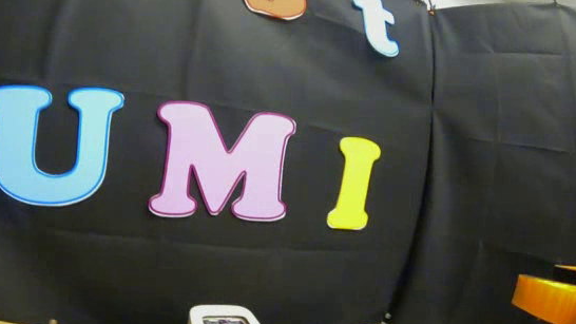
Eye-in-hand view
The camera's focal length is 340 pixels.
Could you check if the surface at x=161, y=248 is closer to the camera than 50 centimeters? Answer yes or no. Answer: No.
What is the distance between the surface at x=331, y=126 and the surface at x=16, y=207, measured point to point? Roughly is fine. Answer: Around 87 centimeters.
How far is the surface at x=102, y=216 from me, looking through this camera? Roughly is fine. Answer: Around 70 centimeters.
Estimate the depth separation of the surface at x=413, y=108 relative to the surface at x=284, y=187. Roughly is fine. Answer: Around 26 centimeters.
How far away does the surface at x=331, y=126 sit from the point where this was shot? Roughly is fine. Answer: Around 100 centimeters.
What's the length of the vector from the surface at x=102, y=216 to the surface at x=284, y=187? Roughly is fine. Answer: Around 48 centimeters.
How far does the surface at x=10, y=323 sit from the surface at x=413, y=108? Roughly is fine. Answer: Around 144 centimeters.
how far away is the surface at x=10, y=323 from the camera in this shot
Roughly is fine. Answer: Around 52 centimeters.
